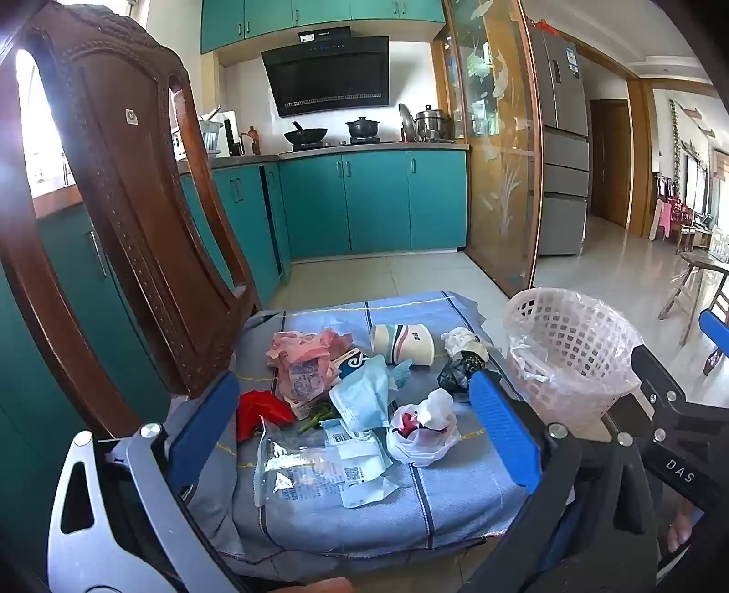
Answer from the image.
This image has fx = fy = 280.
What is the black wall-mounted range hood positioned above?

The stove with cookware

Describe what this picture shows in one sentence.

Gripper jaws with blue pads face a pile of litter on a blue cloth-covered seat, with a lined white wastebasket beside it and a kitchen with teal cabinets behind.

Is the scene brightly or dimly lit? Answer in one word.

Brightly

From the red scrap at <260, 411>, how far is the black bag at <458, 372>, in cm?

The distance is about 24.1 cm.

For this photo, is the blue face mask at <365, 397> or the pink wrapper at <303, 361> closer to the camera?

The nearer one is the blue face mask.

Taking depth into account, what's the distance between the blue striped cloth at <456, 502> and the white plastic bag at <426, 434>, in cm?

~8.6 cm

